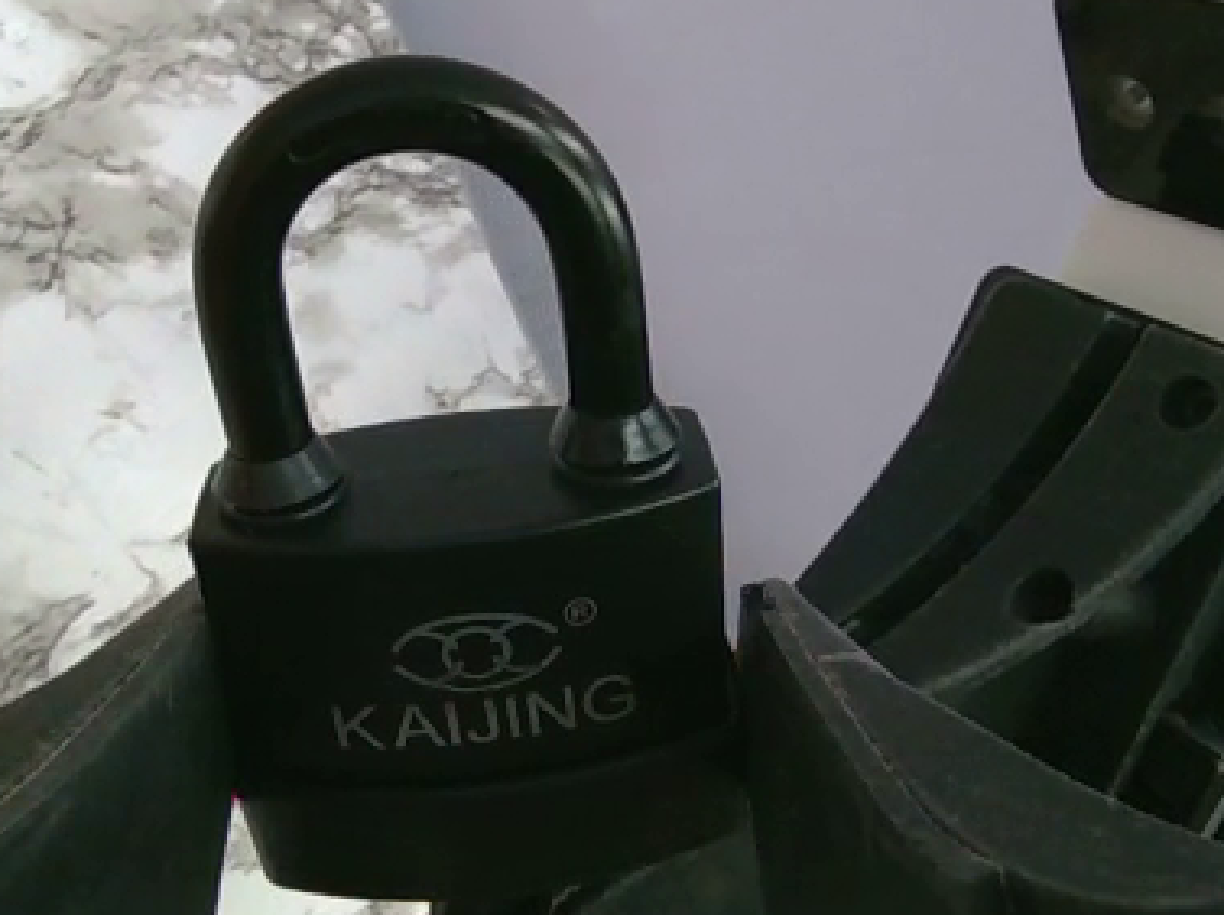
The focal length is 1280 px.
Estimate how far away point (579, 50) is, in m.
0.63
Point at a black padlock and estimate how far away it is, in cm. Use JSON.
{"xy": [469, 601], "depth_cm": 12.2}
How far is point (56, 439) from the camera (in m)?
0.42
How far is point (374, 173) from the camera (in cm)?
58.2
